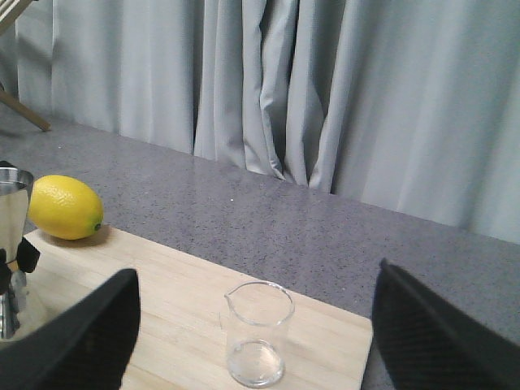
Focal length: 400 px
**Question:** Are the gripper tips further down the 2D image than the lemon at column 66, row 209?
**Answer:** yes

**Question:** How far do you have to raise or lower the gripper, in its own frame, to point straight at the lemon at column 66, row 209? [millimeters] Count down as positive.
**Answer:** 93

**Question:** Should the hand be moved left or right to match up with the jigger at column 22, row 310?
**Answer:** left

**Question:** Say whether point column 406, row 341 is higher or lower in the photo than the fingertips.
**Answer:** lower

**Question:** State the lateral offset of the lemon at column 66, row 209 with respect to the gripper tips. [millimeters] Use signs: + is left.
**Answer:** 195

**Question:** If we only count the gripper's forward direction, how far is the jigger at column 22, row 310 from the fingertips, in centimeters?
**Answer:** 14.7

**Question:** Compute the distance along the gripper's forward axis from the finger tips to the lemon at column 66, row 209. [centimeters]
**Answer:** 27.5

